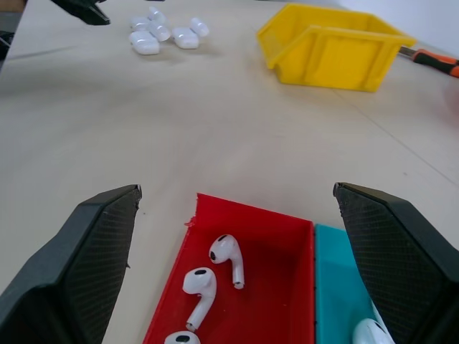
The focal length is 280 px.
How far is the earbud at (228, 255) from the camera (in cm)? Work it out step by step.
True size: about 2.6 cm
Edge pixels: (215, 240), (243, 272)
Size in the image = sqrt((243 - 215)^2 + (272 - 240)^2) = 43 px
Distance from the camera = focal length * true size / size in the image = 280 * 2.6 / 43 = 16.9 cm
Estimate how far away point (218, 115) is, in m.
0.32
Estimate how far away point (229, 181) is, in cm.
24.2
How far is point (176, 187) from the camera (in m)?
0.23
